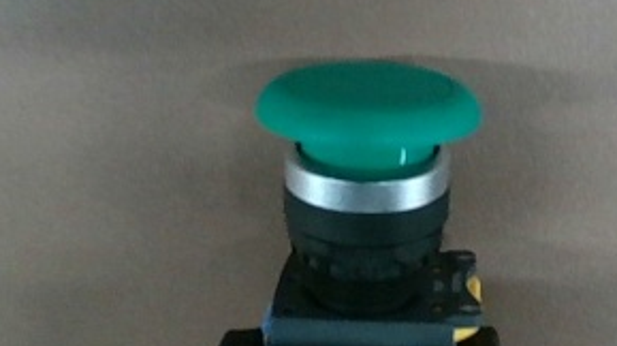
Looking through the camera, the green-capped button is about 136 mm away.
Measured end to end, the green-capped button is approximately 38 mm.
